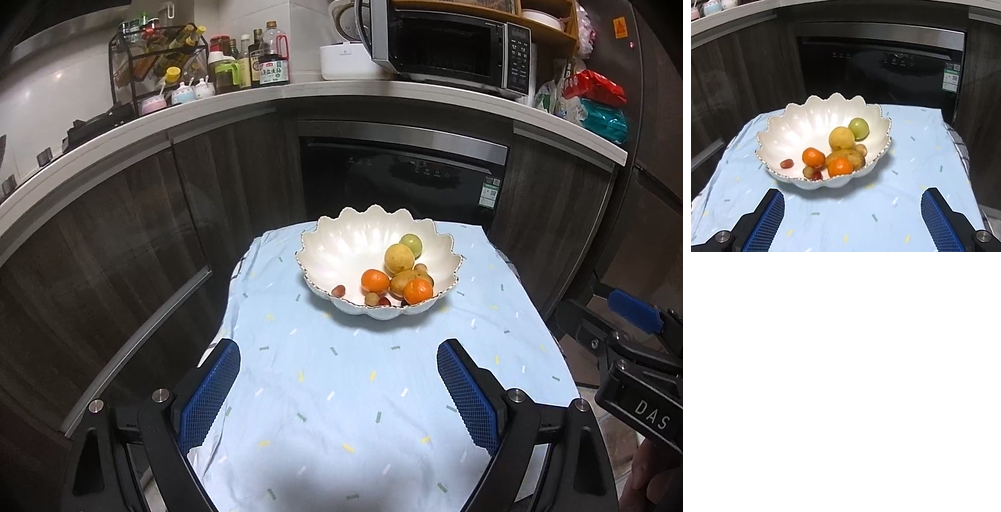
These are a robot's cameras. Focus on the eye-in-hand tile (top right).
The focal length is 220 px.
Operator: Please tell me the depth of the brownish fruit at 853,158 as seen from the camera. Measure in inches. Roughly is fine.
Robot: 16 inches.
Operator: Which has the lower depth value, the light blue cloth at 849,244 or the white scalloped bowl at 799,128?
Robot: The light blue cloth.
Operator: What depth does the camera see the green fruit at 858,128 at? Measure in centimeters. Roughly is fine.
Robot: 48 centimeters.
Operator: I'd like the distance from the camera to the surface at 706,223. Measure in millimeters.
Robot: 338 millimeters.
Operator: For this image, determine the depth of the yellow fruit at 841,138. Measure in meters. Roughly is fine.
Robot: 0.44 meters.
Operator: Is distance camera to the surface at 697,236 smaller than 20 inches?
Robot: Yes.
